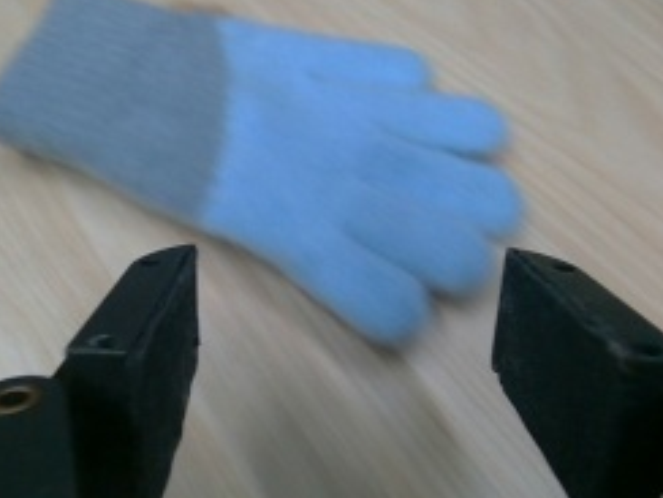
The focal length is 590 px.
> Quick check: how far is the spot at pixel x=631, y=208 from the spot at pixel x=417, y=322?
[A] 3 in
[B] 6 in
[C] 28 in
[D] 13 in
[A] 3 in
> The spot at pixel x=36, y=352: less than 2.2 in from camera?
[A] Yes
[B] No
[B] No
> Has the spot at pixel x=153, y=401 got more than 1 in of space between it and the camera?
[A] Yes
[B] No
[A] Yes
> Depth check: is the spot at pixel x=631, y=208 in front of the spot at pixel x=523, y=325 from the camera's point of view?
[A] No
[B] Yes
[A] No
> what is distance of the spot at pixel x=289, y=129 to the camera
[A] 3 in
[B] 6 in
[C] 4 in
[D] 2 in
[B] 6 in
